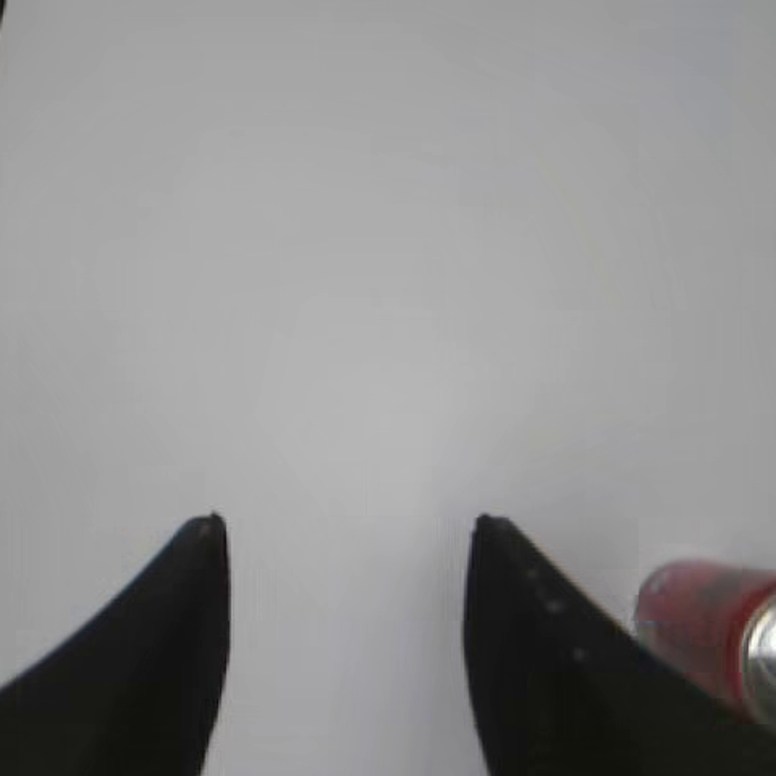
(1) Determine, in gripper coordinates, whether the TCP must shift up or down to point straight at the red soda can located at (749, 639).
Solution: down
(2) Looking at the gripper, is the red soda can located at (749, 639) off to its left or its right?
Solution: right
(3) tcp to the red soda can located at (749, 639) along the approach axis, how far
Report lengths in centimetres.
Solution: 9.8
